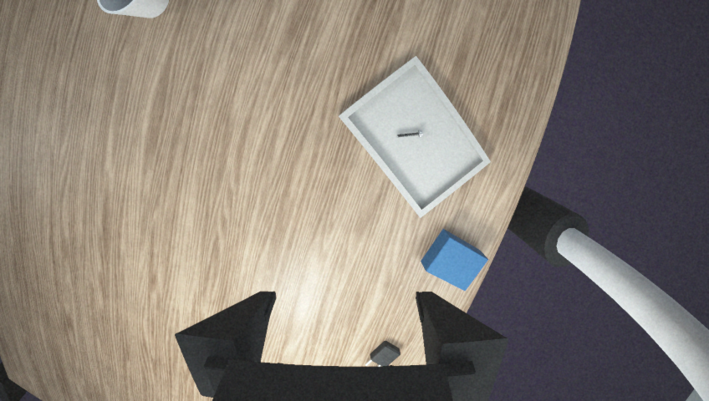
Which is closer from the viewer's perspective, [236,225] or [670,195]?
[236,225]

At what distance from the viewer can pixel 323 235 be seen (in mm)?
463

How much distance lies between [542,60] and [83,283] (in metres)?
0.807

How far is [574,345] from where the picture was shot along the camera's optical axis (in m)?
1.677

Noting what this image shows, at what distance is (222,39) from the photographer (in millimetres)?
384

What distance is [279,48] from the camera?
1.287ft

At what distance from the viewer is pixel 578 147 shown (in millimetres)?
1333

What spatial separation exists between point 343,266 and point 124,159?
13.65 inches

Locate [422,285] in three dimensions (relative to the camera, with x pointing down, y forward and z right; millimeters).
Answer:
(124, 495, 100)

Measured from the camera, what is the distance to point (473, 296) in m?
0.506

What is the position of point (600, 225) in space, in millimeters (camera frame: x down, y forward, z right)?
(128, 1455, 1237)

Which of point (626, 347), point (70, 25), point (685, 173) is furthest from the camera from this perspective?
point (626, 347)

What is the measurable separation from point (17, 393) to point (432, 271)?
93.66 inches

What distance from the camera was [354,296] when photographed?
19.42 inches

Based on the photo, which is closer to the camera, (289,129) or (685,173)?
(289,129)

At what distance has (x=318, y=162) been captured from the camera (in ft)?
1.429

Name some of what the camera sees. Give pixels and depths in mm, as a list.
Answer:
- plug (384, 354): 508 mm
- block (453, 260): 449 mm
- bolt (418, 134): 423 mm
- tray (415, 157): 437 mm

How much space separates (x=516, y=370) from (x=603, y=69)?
1.642m
